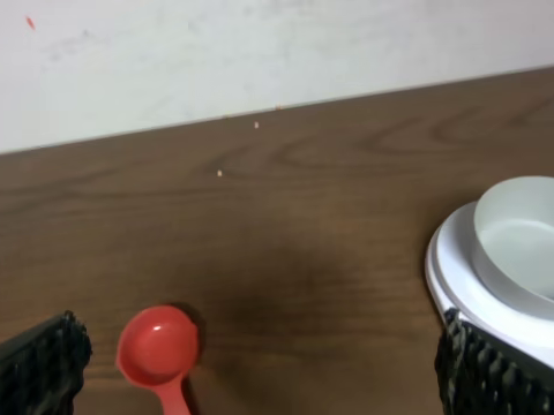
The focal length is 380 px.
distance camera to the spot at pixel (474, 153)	17.9 in
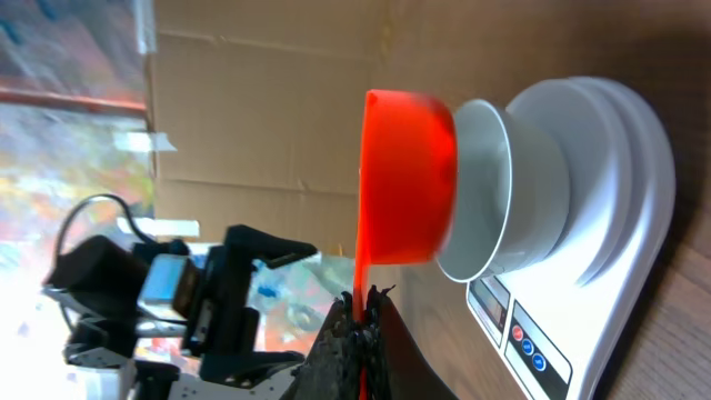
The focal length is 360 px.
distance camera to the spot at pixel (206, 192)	41.1 in
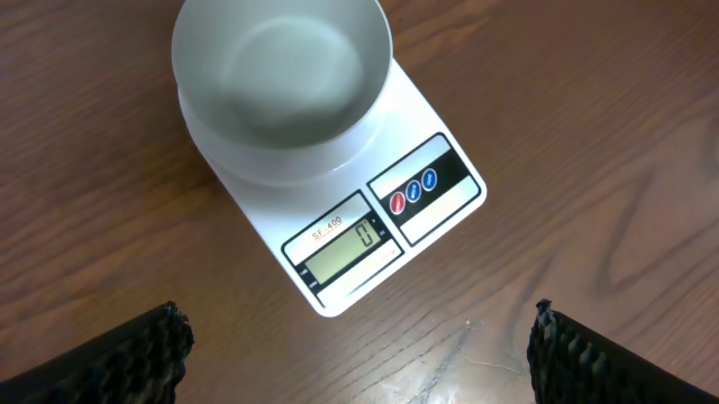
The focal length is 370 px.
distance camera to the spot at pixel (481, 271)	10.8 in
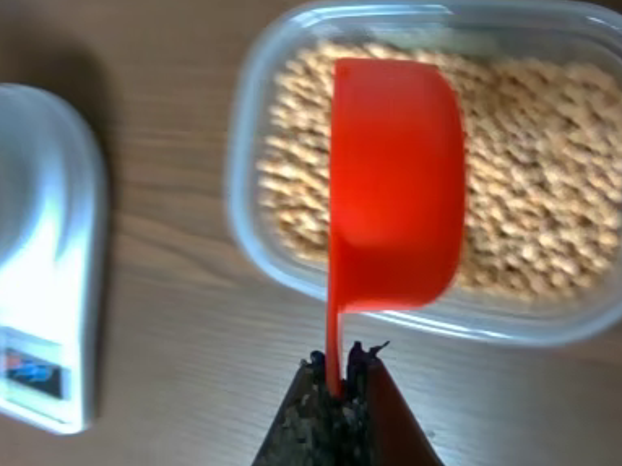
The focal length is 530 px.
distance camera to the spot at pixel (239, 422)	12.3 in
